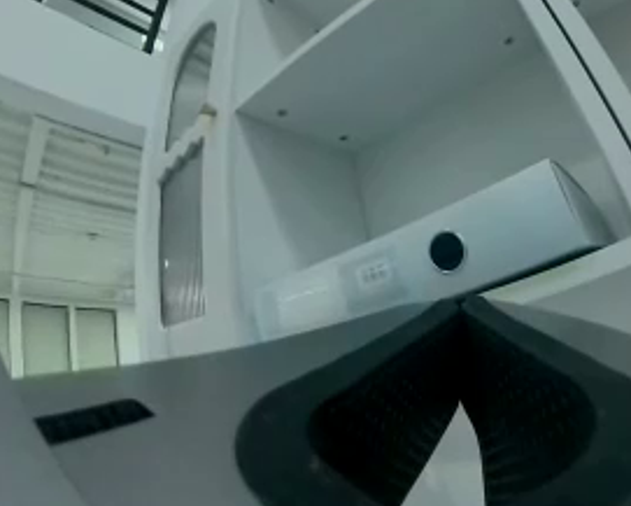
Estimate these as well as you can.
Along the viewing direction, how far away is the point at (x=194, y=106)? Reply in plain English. By my estimate, the point at (x=194, y=106) is 58.3 centimeters from the camera.
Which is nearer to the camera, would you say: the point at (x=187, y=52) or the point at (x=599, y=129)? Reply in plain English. Of the point at (x=187, y=52) and the point at (x=599, y=129), the lower depth value goes to the point at (x=599, y=129).
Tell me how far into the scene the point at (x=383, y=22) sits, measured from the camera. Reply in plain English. The estimated depth of the point at (x=383, y=22) from the camera is 32.4 centimeters.
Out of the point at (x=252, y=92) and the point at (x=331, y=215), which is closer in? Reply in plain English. Of the point at (x=252, y=92) and the point at (x=331, y=215), the shallower in depth is the point at (x=252, y=92).
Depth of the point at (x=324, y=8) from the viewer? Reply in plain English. The camera is separated from the point at (x=324, y=8) by 60.3 centimeters.
